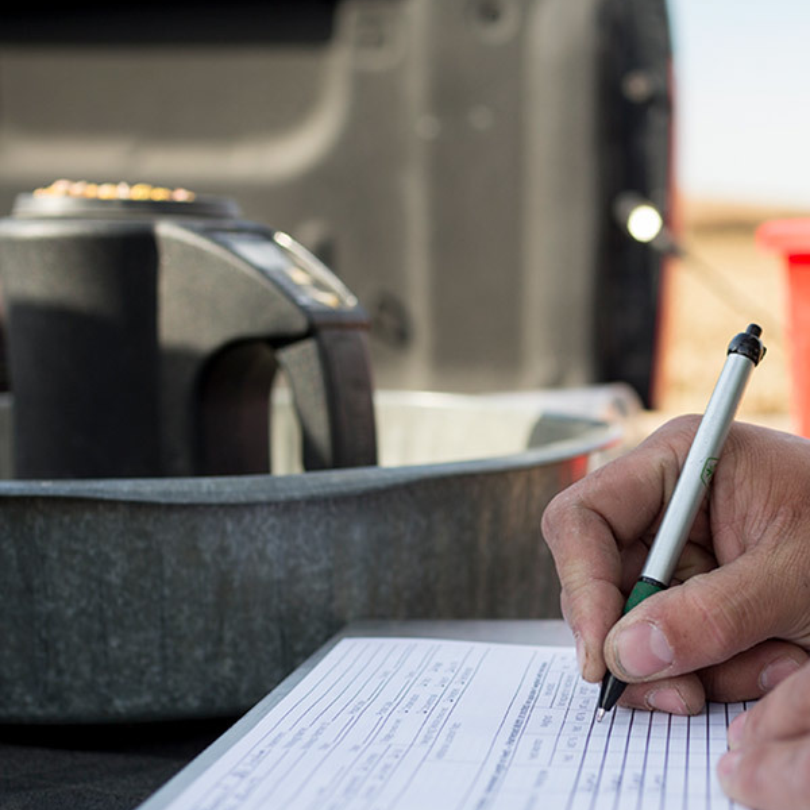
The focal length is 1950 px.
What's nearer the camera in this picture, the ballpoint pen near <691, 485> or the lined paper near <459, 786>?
the lined paper
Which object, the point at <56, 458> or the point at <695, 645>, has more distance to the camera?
the point at <56, 458>
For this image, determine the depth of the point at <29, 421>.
approx. 69.3 cm
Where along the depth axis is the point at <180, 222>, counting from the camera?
approx. 67.7 cm
